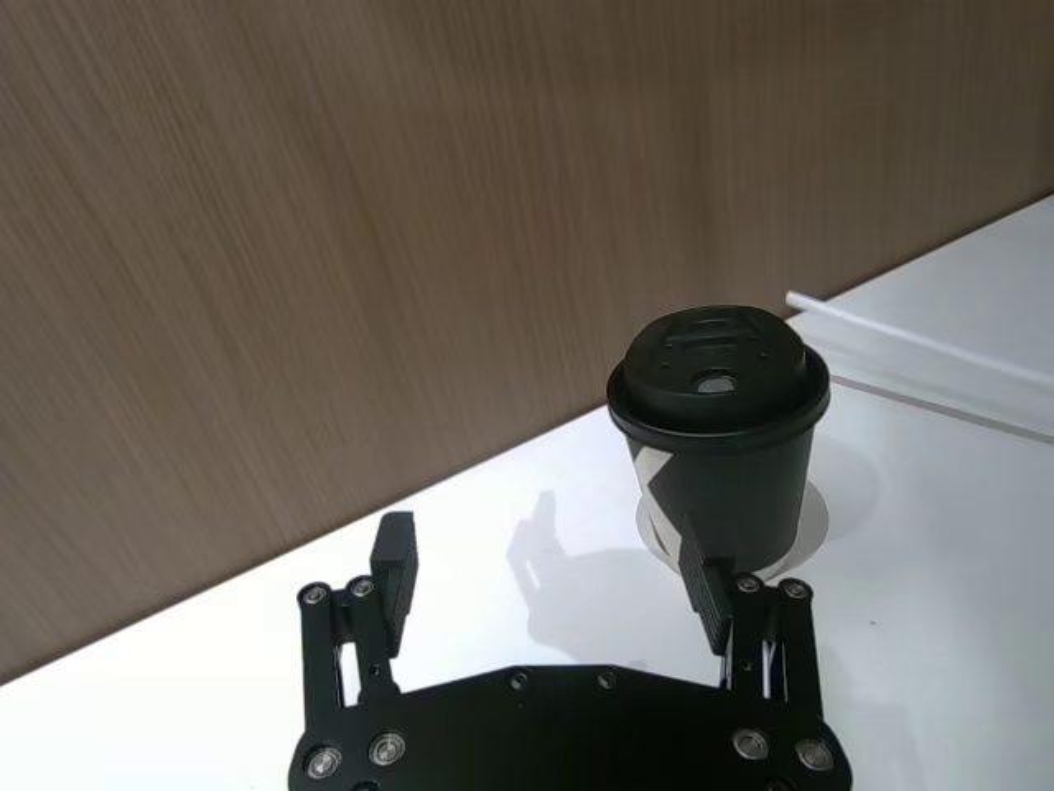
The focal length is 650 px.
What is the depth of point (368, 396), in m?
0.366
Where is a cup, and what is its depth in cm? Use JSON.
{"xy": [718, 394], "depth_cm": 23.5}
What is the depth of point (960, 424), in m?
0.356
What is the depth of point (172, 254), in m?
0.294
